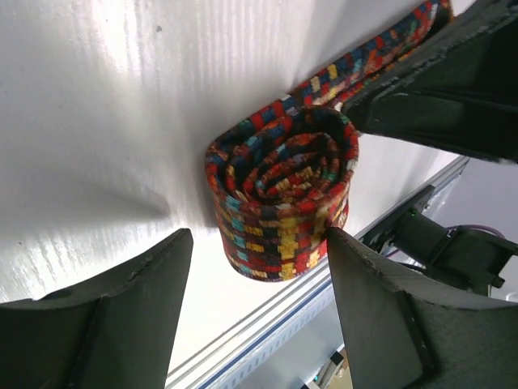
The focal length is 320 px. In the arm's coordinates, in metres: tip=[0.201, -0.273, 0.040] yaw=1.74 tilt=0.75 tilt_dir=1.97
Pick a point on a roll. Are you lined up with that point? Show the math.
Roll: pixel (279, 190)
Where the gripper would land if lowered vertically: (253, 229)
Offset right in the picture ≈ 0.021 m
Offset up in the picture ≈ 0.010 m
Picture right, in the arm's axes = (cos(yaw), sin(yaw)) = (cos(1.74), sin(1.74)) = (-0.168, 0.986)
Picture up, in the arm's axes = (-sin(yaw), cos(yaw)) = (-0.986, -0.168)
Move = offset right * picture right + offset up * picture up = 0.021 * (-0.168, 0.986) + 0.010 * (-0.986, -0.168) = (-0.013, 0.019) m
New position = tip + move = (0.201, -0.273) + (-0.013, 0.019) = (0.188, -0.254) m
Length of the move = sqrt((-0.013)^2 + 0.019^2) = 0.023 m
Lined up (within 0.02 m)? 0.023 >= 0.02, so no
